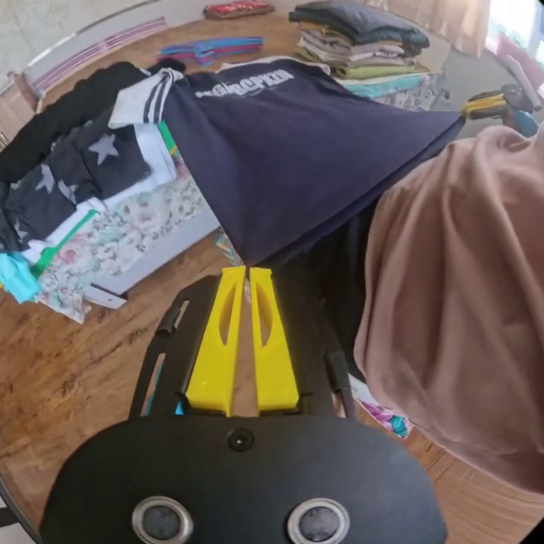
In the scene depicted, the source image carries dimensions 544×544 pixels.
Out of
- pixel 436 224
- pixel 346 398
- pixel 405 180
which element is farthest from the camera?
pixel 405 180

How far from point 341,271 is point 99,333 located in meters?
1.102

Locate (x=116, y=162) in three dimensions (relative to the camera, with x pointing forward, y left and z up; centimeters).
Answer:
(36.2, 33.2, 23.9)

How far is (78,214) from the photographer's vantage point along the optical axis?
366mm

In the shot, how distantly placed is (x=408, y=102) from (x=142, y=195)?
142.4cm

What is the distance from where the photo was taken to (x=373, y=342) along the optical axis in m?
0.197

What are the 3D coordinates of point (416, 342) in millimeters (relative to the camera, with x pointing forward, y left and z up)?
(163, -126, -61)

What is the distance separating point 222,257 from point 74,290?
2.034 feet

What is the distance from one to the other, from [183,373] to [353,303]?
18.0cm

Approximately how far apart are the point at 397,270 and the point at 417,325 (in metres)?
0.052

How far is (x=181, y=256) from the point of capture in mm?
952

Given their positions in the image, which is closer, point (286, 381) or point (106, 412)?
point (286, 381)

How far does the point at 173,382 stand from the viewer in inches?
2.42

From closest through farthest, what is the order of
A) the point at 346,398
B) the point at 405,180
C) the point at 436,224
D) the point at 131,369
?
the point at 346,398 → the point at 436,224 → the point at 405,180 → the point at 131,369

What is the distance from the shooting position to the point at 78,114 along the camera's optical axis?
376 millimetres

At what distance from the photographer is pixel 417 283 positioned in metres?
0.168

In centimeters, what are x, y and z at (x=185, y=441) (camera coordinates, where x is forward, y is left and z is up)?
(4.3, 2.1, -4.4)

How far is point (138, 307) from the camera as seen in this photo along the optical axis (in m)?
0.867

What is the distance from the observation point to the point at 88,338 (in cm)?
79.8

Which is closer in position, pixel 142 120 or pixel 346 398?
pixel 346 398

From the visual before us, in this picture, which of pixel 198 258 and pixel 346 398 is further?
pixel 198 258

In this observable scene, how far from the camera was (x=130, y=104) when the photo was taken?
32.4 cm

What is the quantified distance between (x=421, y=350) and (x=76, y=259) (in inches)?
29.01
